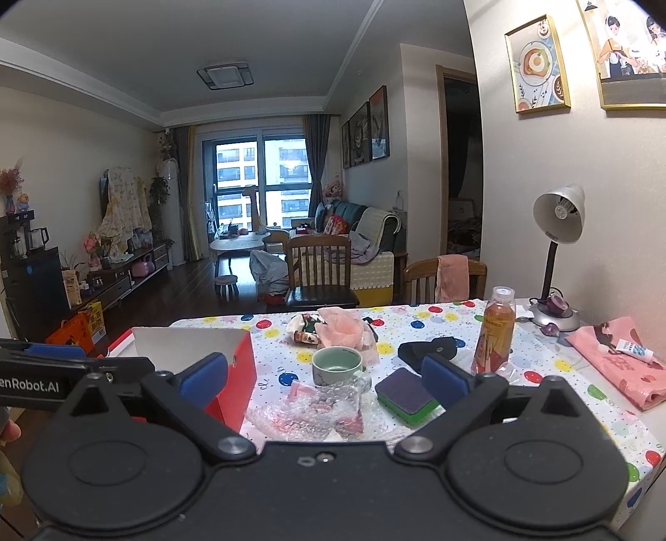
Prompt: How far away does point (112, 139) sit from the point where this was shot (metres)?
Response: 2.821

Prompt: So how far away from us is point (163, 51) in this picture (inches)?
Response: 76.6

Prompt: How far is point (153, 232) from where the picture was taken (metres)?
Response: 3.999

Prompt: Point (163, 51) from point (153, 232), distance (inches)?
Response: 105.5

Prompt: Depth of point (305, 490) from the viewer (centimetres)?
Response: 4.5

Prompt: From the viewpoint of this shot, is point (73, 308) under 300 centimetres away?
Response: Yes

